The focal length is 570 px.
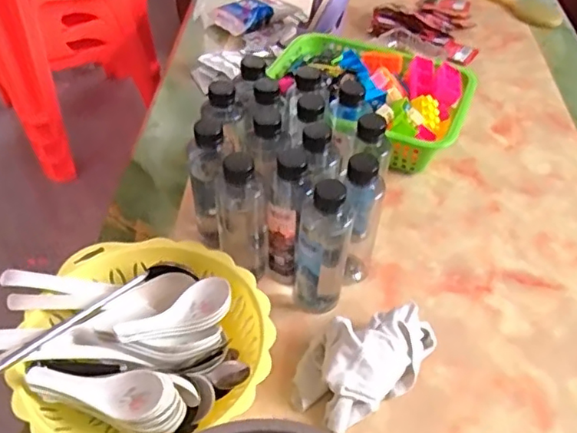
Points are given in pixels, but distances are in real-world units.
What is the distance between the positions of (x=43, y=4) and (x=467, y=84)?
0.915m

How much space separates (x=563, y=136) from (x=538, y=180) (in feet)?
0.414

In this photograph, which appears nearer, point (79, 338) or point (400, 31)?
point (79, 338)

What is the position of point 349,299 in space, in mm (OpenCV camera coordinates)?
(73, 99, 690)

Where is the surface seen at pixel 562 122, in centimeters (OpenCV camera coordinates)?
(44.5, -15.3, 93.4)

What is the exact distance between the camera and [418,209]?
786 mm

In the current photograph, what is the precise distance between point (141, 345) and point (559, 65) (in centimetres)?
91.2

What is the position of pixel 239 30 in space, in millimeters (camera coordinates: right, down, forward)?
(-95, -356, 1098)

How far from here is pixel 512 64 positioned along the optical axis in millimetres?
1061

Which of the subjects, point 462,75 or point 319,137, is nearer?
point 319,137

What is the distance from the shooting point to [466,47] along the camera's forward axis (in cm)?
109.1

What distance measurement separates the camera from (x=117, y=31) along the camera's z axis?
139.8 cm

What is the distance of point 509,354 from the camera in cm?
63.5

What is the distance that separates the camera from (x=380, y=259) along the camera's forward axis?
2.417 ft

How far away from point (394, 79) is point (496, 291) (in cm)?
35.9

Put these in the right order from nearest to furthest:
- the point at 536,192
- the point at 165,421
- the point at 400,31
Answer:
the point at 165,421 → the point at 536,192 → the point at 400,31

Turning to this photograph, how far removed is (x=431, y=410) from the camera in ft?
1.923

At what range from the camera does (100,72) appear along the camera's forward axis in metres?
2.013

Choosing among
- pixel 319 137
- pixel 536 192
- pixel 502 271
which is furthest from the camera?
pixel 536 192

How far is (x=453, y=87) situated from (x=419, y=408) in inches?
19.31

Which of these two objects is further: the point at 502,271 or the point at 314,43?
the point at 314,43

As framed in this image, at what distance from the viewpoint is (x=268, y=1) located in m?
1.151

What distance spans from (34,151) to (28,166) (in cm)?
4.8
